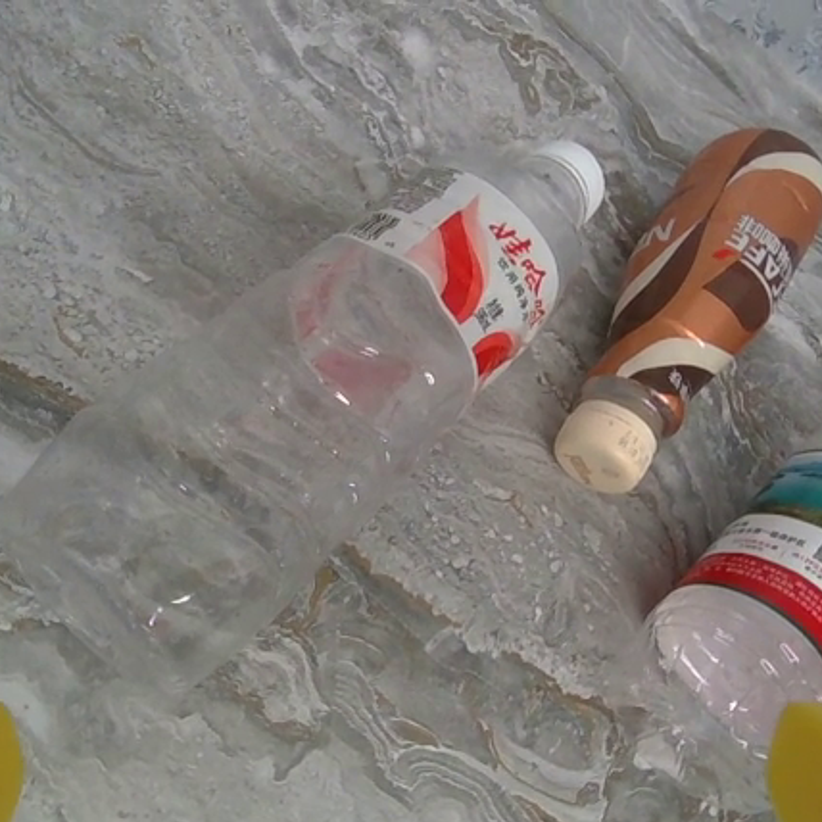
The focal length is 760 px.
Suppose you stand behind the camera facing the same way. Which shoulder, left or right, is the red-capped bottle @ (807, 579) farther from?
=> Left
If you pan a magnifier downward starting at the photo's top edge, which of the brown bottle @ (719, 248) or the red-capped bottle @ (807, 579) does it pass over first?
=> The brown bottle
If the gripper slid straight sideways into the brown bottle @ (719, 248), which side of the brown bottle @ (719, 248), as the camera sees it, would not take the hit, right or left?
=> Right
